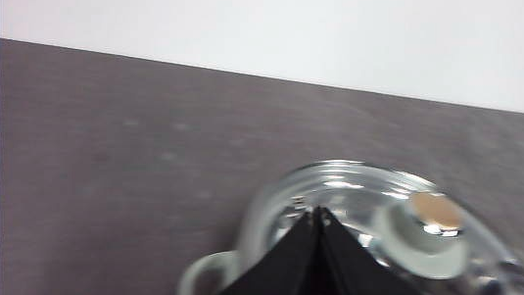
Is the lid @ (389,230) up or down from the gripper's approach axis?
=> down
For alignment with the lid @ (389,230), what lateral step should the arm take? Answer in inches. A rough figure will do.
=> 2 right
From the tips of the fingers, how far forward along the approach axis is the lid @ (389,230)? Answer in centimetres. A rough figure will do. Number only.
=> 15
